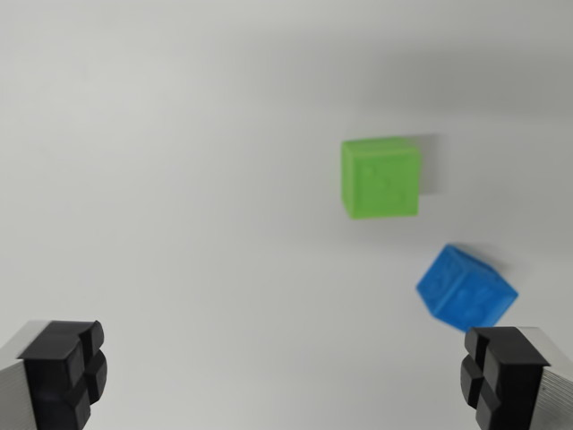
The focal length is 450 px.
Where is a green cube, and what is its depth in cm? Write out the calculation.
Location: (380, 167)
Edge pixels: (342, 177), (418, 177)
Span in pixels = 418 - 342 = 76 px
True span ≈ 6.2 cm
Distance = focal length · true span / span in pixels = 450 · 6.2 / 76 = 36.7 cm
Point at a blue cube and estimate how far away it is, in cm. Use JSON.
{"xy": [464, 293], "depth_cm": 39.7}
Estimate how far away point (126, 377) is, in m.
0.476
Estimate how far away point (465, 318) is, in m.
0.404
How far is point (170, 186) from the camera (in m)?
0.411
